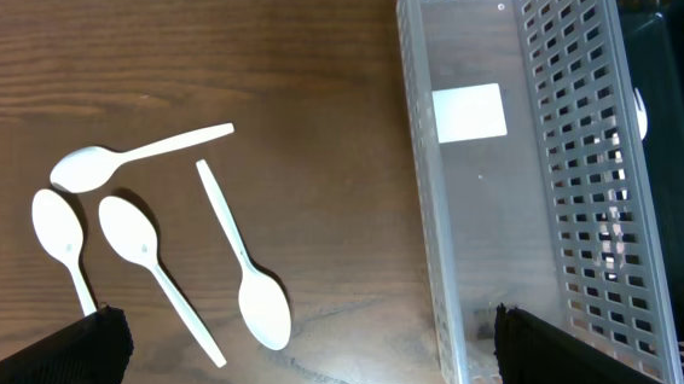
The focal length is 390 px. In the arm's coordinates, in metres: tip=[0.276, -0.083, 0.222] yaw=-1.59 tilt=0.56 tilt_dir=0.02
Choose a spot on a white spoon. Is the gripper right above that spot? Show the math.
White spoon: at (56, 221)
Spot straight below the gripper: (312, 261)
Error right in the picture ~ -0.218 m
Error up in the picture ~ 0.031 m
Picture right, in the arm's axes = (cos(yaw), sin(yaw)) = (cos(-1.59), sin(-1.59)) = (-0.019, -1.000)
Picture up, in the arm's axes = (-sin(yaw), cos(yaw)) = (1.000, -0.019)
Move = error right * picture right + error up * picture up = -0.218 * (-0.019, -1.000) + 0.031 * (1.000, -0.019) = (0.035, 0.217) m
Target = tip + move = (0.276, -0.083) + (0.035, 0.217) = (0.311, 0.134) m
Distance to move = sqrt(0.035**2 + 0.217**2) = 0.220 m
Lined up (within 0.02 m)? 0.220 >= 0.02, so no
